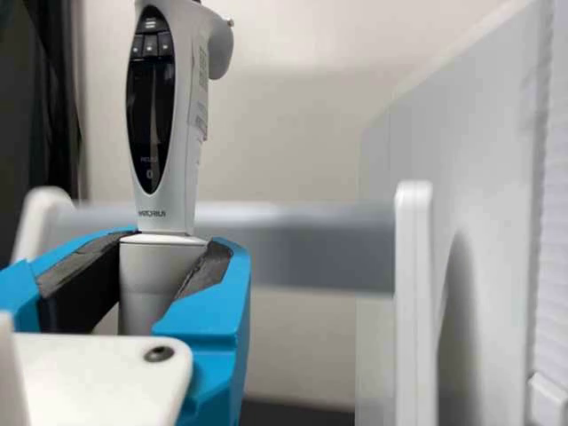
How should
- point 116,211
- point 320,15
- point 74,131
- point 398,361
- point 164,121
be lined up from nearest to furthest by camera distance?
point 164,121 < point 398,361 < point 116,211 < point 320,15 < point 74,131

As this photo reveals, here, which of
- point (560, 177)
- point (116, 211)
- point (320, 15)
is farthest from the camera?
point (320, 15)

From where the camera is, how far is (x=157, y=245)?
0.120 m

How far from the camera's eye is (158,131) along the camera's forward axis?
0.402 feet

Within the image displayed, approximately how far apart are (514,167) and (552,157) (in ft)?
0.081

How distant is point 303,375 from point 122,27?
99.6 cm

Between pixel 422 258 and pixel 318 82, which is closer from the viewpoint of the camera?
pixel 422 258

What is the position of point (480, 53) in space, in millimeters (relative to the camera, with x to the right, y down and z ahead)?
(104, -85, 208)

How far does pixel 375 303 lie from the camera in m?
0.401

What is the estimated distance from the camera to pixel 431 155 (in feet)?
0.893

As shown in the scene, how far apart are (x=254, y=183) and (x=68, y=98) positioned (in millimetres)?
569

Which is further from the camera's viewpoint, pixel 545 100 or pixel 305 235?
pixel 305 235

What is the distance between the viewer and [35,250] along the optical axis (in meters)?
0.285

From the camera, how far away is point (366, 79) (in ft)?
2.855

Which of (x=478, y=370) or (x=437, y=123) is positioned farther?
(x=437, y=123)

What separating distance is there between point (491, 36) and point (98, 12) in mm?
1129

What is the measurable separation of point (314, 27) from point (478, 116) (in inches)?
30.86

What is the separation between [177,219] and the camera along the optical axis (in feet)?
0.420

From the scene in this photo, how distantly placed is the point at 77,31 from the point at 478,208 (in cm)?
119.7

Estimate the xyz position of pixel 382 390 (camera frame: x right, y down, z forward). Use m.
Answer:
(0.094, 0.168, 0.371)

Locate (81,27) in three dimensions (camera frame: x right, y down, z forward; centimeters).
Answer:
(-55.0, -50.6, 106.6)

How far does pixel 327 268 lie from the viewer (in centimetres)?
22.5

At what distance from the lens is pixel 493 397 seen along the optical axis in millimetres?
193
